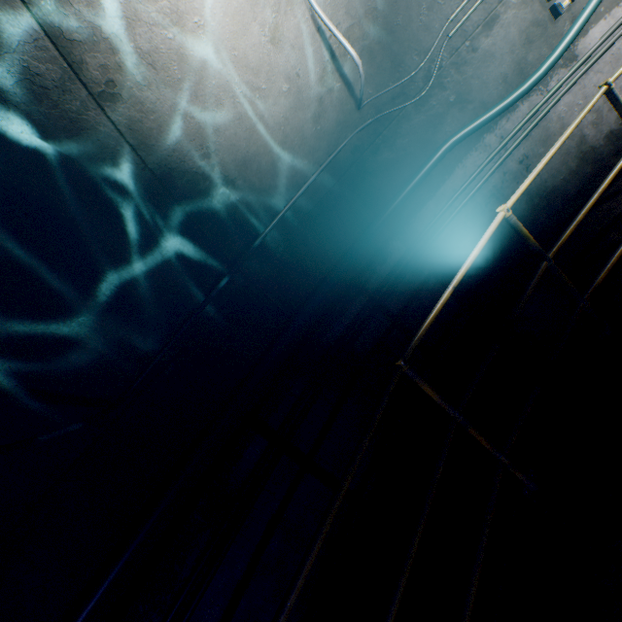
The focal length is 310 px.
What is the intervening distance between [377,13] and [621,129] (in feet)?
11.0

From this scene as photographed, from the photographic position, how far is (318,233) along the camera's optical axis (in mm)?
3172

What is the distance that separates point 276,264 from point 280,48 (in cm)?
174

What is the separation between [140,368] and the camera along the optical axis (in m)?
2.28

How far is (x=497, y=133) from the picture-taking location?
3.68 metres

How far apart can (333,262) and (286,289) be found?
1.95 feet

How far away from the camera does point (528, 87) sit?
11.4ft

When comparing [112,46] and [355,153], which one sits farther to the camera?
[355,153]

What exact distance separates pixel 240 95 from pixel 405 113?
1888mm

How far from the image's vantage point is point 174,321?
2445mm

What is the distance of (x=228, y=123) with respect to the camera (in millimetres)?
2447

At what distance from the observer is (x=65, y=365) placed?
1976 millimetres

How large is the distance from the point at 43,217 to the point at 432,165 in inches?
137

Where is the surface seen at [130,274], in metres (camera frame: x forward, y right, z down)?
(2.21, -1.28, -0.26)

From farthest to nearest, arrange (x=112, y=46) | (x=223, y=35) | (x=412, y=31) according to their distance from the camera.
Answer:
(x=412, y=31) → (x=223, y=35) → (x=112, y=46)

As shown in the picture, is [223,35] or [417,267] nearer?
[223,35]

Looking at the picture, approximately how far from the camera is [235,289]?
2.80 m

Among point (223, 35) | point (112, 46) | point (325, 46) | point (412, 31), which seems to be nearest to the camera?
point (112, 46)

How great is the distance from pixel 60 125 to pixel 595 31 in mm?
5378

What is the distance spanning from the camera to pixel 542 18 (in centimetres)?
344

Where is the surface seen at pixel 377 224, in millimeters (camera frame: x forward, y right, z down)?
(3293, 705, -911)

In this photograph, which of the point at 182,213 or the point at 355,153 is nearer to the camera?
the point at 182,213

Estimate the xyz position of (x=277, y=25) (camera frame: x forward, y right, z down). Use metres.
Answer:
(2.40, -0.26, -2.20)
